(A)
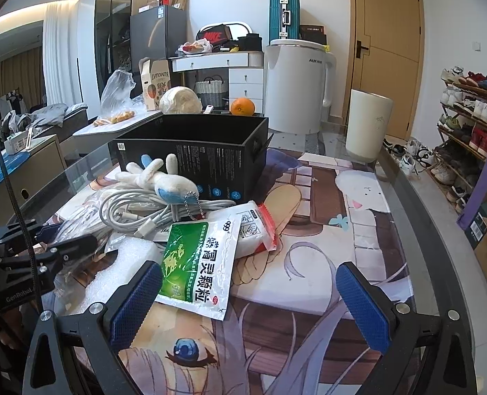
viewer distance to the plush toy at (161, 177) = 17 cm
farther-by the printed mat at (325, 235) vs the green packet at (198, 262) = 5 cm
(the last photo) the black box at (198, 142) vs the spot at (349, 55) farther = the spot at (349, 55)
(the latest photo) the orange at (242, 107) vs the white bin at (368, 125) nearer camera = the white bin
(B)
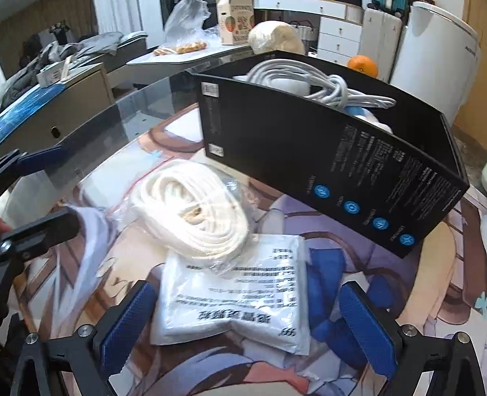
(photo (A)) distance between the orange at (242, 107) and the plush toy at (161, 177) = 40 cm
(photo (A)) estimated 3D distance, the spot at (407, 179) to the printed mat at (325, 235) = 25 cm
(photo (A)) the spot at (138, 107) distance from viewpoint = 116 cm
